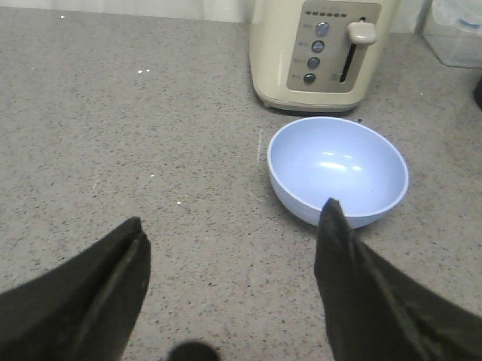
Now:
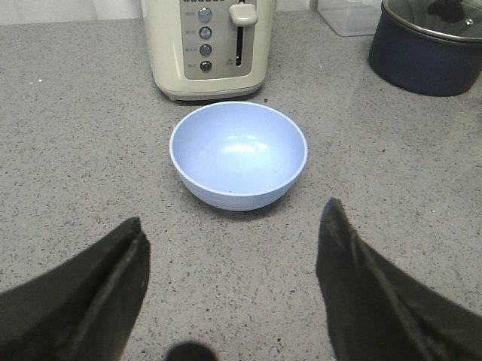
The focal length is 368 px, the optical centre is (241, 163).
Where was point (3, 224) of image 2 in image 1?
[104, 199]
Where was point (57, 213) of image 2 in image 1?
[152, 197]
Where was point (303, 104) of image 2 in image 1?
[399, 131]
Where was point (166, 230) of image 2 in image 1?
[249, 233]
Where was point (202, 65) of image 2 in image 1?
[306, 77]
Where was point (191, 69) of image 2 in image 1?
[294, 80]
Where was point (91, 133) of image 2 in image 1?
[188, 127]
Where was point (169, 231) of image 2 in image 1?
[252, 234]
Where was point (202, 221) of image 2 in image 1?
[284, 231]
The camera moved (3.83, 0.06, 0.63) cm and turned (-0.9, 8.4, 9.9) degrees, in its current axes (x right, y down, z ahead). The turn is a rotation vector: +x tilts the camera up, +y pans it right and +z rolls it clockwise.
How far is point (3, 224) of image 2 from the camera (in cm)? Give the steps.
Match in image 1: (104, 199)
Lens distortion: small
Corrected for the turn = (104, 199) rotated by (0.9, -8.4, -9.9) degrees = (48, 225)
Parallax in x = 48 − 3 = 45 px
Pixels from centre = 48 − 241 = -193 px
Depth = (focal length × move right − pixels from centre × move ahead) ÷ parallax = (368 × 3.83 − (-193) × 0.63) ÷ 45 = (1409.44 − (-121.59)) ÷ 45 = 1531.03 ÷ 45 = 34.0 cm
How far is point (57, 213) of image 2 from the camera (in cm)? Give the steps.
Match in image 1: (152, 197)
Lens distortion: small
Corrected for the turn = (152, 197) rotated by (0.9, -8.4, -9.9) degrees = (100, 213)
Parallax in x = 100 − 57 = 43 px
Pixels from centre = 100 − 241 = -141 px
Depth = (focal length × move right − pixels from centre × move ahead) ÷ parallax = (368 × 3.83 − (-141) × 0.63) ÷ 43 = (1409.44 − (-88.83)) ÷ 43 = 1498.27 ÷ 43 = 34.8 cm
